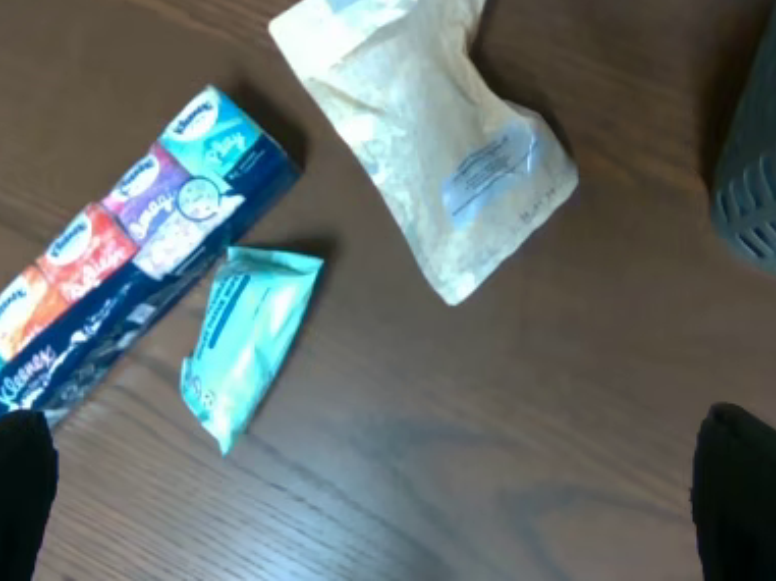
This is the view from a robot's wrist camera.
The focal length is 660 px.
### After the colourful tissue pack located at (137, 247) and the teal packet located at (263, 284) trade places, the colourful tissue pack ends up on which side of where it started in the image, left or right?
right

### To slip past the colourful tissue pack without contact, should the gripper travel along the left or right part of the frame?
right

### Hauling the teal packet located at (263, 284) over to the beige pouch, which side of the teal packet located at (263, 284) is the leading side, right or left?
right

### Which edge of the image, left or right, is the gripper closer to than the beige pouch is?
left

